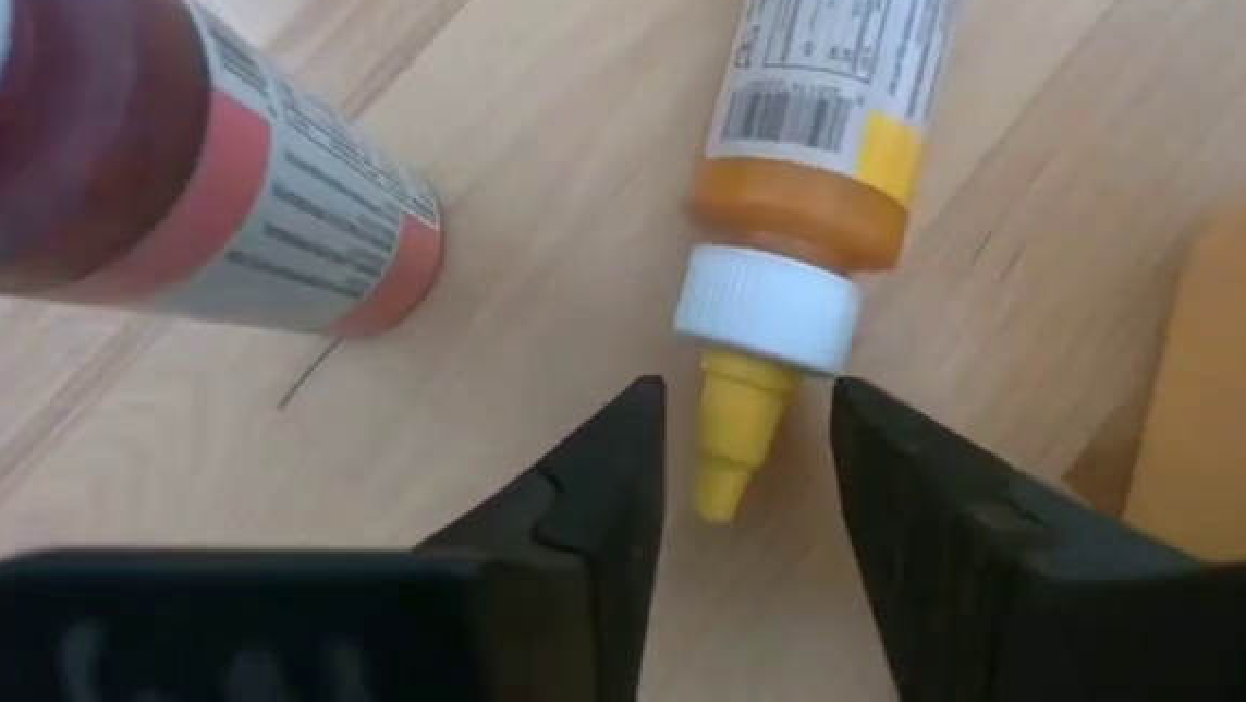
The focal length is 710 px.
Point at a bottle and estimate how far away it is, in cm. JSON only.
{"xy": [815, 144], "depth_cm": 10.0}
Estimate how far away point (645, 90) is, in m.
0.136
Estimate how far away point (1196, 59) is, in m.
0.136
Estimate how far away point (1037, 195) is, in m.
0.132
